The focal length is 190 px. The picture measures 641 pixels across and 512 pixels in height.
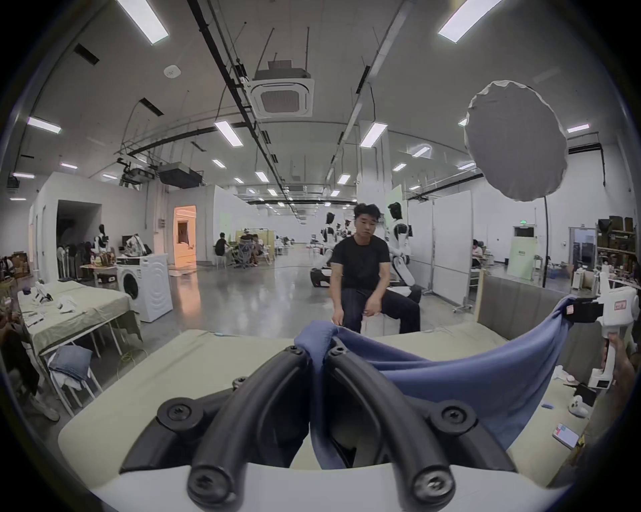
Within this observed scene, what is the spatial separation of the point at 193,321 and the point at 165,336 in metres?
0.56

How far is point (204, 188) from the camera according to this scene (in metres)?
5.97

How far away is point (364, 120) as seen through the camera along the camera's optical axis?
5.17 m

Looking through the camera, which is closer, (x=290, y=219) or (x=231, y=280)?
(x=231, y=280)

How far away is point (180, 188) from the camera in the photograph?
588.0cm

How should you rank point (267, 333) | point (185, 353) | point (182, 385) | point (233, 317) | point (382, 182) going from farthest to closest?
point (382, 182) > point (233, 317) > point (267, 333) > point (185, 353) > point (182, 385)

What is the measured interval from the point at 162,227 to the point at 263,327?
6.60 metres

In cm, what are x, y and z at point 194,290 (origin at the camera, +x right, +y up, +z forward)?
(-274.5, -72.4, 350.2)

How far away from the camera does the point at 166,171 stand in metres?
4.42

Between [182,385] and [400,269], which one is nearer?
[182,385]

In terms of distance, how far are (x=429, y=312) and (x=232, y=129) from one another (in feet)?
16.70

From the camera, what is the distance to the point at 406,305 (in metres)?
1.35

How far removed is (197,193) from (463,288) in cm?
826.4

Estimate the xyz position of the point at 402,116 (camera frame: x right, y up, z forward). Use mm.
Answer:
(2613, 4496, 4618)

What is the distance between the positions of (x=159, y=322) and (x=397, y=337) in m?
2.71

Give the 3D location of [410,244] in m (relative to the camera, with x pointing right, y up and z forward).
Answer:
(2.083, 0.298, 4.092)

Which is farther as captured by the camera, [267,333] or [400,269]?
[400,269]

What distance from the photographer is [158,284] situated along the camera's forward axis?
1921 mm

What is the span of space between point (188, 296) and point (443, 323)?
13.965 feet

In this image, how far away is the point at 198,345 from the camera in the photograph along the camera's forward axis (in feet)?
2.71

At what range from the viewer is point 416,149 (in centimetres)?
602.3

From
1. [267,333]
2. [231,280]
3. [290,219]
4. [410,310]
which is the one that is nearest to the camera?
[410,310]

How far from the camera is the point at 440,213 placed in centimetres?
293.6
